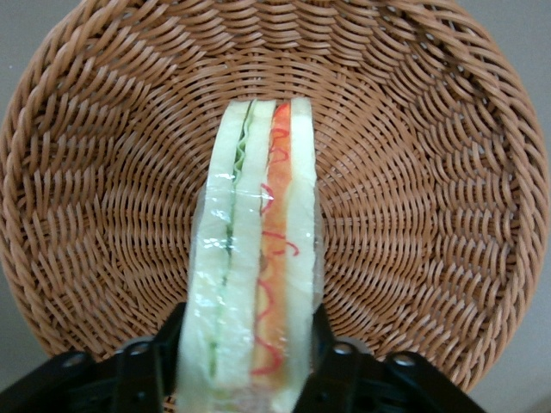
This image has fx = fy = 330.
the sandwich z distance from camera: 137 millimeters
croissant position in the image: no croissant in view
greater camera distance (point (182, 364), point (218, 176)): point (218, 176)
